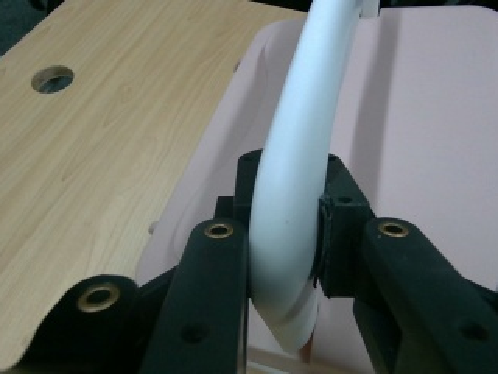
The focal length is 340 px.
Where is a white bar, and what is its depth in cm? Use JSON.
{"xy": [294, 153], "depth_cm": 8.8}
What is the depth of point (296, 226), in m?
0.084
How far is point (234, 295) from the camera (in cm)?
6.1
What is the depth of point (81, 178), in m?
0.338
